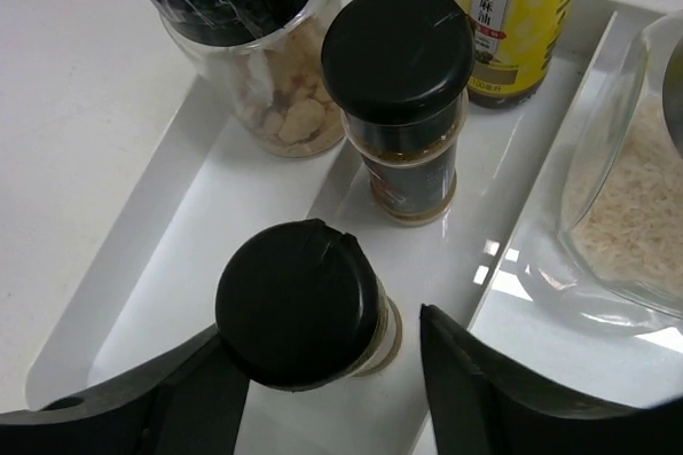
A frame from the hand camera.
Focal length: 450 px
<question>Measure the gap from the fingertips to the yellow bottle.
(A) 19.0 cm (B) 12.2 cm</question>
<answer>(B) 12.2 cm</answer>
